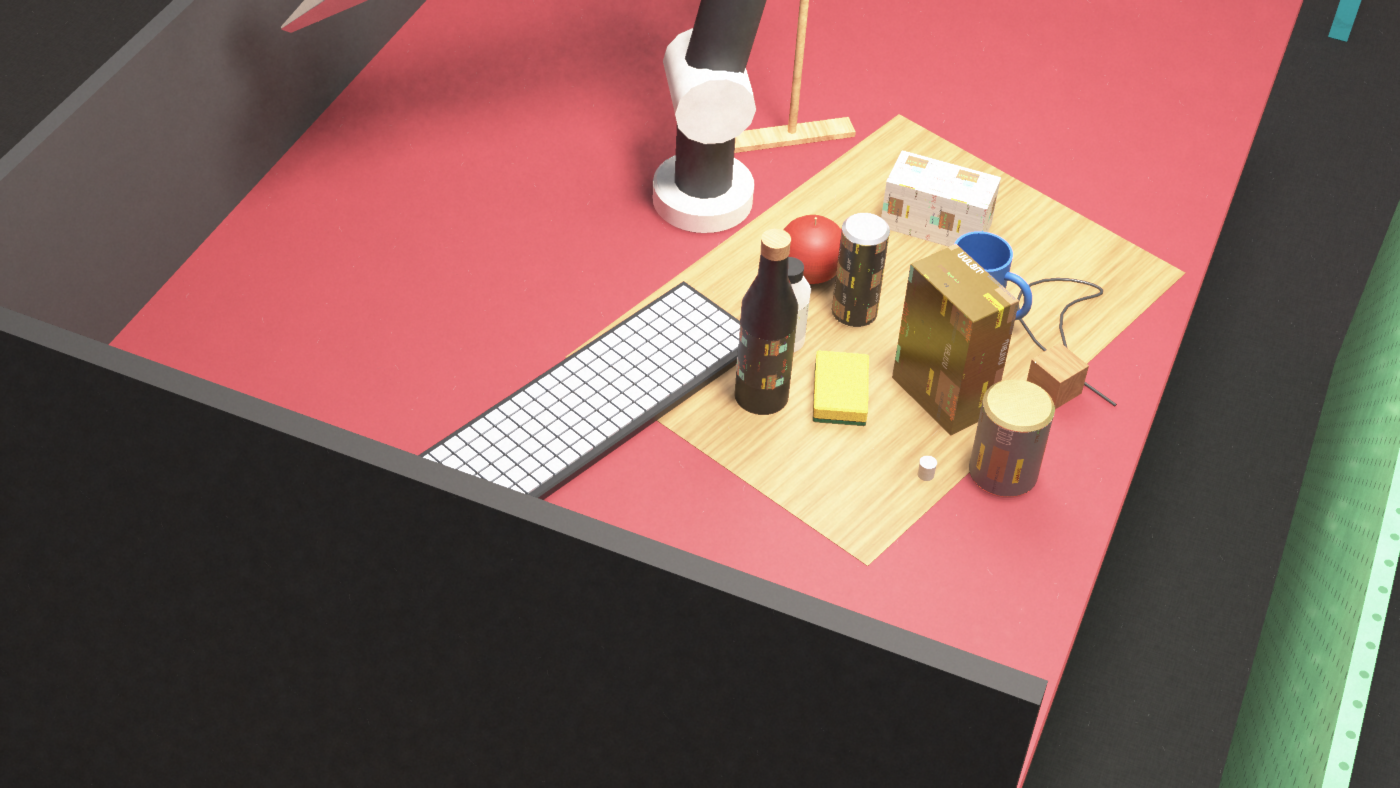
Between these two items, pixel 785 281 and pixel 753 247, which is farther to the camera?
pixel 753 247

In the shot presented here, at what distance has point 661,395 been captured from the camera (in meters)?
2.09

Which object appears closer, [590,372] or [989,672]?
[989,672]

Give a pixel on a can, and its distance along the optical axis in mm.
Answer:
(1011, 437), 1957 mm

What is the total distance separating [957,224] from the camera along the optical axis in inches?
89.36

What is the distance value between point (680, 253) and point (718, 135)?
0.15 meters

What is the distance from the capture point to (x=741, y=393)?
82.21 inches

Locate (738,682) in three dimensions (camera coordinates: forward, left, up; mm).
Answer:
(1288, -26, -194)

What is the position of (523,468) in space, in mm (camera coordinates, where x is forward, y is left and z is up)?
(2007, 185, -78)

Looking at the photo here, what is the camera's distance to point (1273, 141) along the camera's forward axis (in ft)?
12.30

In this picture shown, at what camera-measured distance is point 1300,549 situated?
2.69 meters

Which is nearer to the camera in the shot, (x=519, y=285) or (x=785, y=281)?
(x=785, y=281)

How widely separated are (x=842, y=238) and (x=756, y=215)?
230mm

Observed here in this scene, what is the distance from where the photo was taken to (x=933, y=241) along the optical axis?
230.1 cm

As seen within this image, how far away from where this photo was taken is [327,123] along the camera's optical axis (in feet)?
7.92

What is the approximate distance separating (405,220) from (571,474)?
46.1 cm

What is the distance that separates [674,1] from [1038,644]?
3.716 feet

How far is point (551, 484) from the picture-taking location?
1996mm
